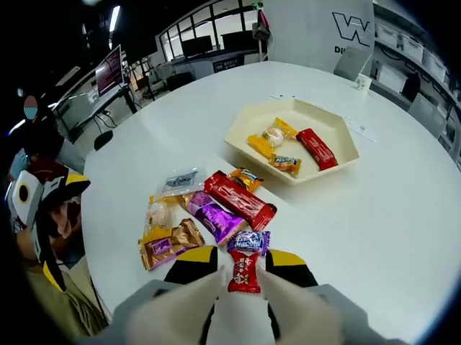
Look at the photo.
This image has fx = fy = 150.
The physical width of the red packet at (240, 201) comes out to 3.0 cm.
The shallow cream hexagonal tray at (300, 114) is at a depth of 27.5 cm.
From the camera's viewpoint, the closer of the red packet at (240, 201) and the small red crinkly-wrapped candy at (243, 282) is the small red crinkly-wrapped candy.
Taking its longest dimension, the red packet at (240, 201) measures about 8.9 cm.
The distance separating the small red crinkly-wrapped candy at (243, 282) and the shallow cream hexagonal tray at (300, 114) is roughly 30.4 cm.
